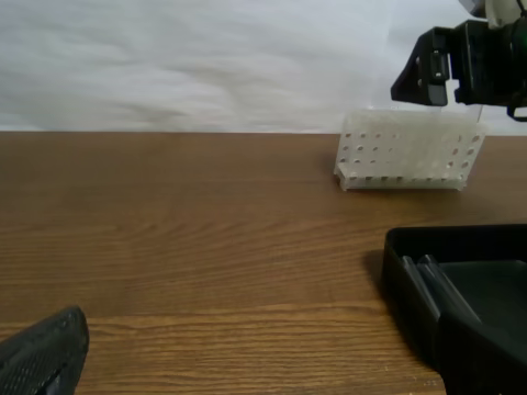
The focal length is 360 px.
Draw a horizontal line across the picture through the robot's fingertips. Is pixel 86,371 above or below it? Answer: Below.
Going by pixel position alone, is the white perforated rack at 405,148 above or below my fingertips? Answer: Above.
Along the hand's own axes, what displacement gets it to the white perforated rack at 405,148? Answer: Right: 17.9cm, down: 7.1cm, forward: 37.3cm.
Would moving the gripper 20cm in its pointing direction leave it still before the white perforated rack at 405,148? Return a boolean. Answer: True
